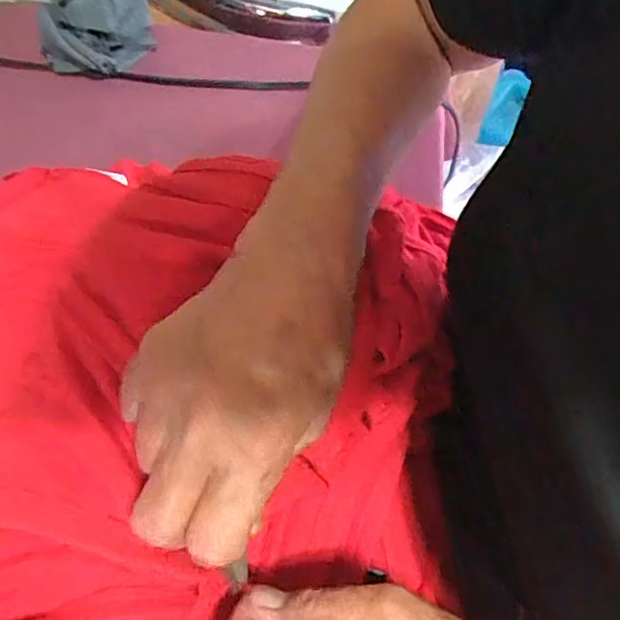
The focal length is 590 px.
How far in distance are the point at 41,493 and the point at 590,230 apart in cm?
28.5

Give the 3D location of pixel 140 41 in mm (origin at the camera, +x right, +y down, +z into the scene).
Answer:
(-158, -251, 534)

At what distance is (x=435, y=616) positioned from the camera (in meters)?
0.221

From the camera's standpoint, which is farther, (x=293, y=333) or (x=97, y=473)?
(x=97, y=473)

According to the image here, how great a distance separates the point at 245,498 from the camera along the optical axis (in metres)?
0.211

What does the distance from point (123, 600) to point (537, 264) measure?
24.7 cm

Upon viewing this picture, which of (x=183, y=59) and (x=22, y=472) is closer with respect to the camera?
(x=22, y=472)

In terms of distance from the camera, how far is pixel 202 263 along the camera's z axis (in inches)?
11.02

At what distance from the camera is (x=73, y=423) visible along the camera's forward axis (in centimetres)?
25.8

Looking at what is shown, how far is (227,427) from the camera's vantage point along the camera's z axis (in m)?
0.210

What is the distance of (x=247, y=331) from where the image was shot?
225mm

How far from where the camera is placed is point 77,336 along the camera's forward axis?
0.894ft

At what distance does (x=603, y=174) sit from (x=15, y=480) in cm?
30.5

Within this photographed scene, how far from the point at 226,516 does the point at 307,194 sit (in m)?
0.136

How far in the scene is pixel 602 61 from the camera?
0.885 feet

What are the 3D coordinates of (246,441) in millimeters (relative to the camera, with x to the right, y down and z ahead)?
(-23, 47, 210)

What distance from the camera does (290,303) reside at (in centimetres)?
23.1

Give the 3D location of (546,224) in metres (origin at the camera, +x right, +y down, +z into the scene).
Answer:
(0.121, -0.044, 0.302)

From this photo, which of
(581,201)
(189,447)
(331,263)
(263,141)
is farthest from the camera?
(263,141)

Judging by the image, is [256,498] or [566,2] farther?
[566,2]

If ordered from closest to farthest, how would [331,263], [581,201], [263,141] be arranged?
1. [331,263]
2. [581,201]
3. [263,141]

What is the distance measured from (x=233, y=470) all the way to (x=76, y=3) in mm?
477

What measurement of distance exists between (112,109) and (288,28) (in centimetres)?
22.0
